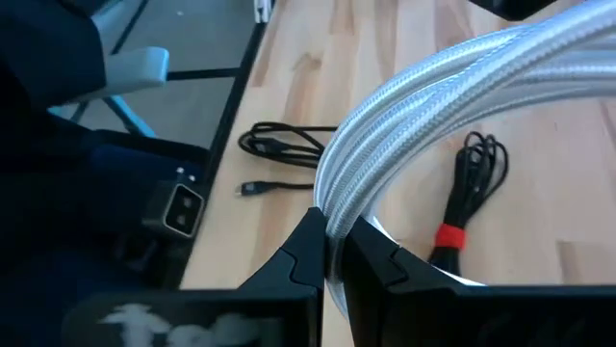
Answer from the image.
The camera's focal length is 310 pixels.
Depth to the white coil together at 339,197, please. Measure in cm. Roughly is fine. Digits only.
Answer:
9
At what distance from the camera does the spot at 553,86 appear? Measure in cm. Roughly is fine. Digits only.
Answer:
8
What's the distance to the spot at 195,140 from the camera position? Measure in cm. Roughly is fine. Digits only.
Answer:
157
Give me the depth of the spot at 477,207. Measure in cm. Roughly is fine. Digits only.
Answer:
26
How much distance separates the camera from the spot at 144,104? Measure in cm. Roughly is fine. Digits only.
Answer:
183
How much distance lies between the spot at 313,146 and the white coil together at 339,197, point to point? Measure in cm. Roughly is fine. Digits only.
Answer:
24
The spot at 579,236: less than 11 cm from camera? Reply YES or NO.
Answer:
NO
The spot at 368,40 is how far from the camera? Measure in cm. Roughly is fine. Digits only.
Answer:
39
